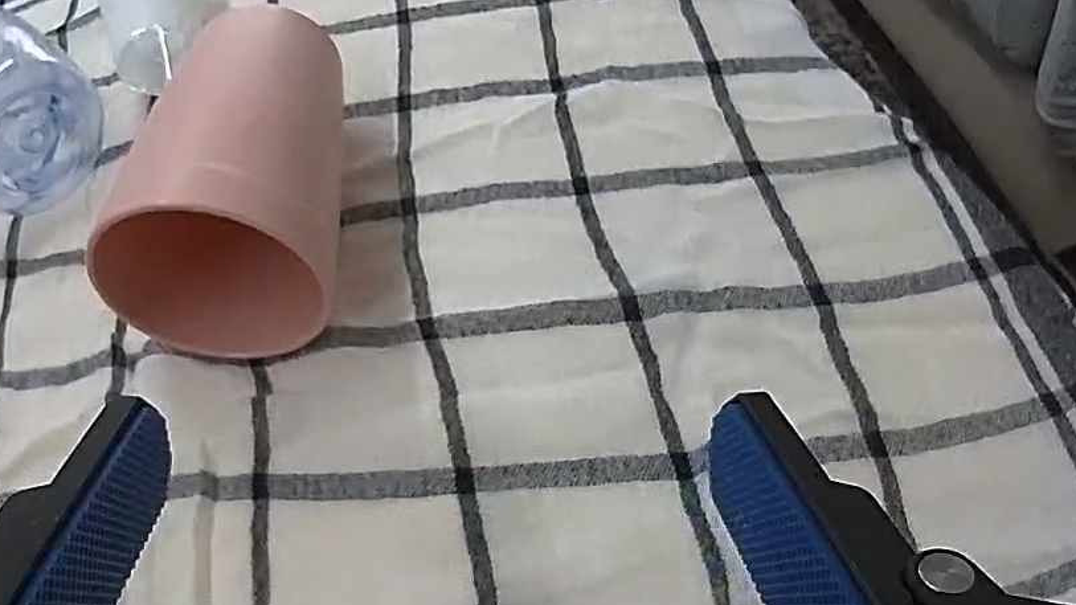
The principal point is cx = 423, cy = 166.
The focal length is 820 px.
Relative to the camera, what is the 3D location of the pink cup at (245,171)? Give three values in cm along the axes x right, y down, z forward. [-5.1, -0.5, 21.4]
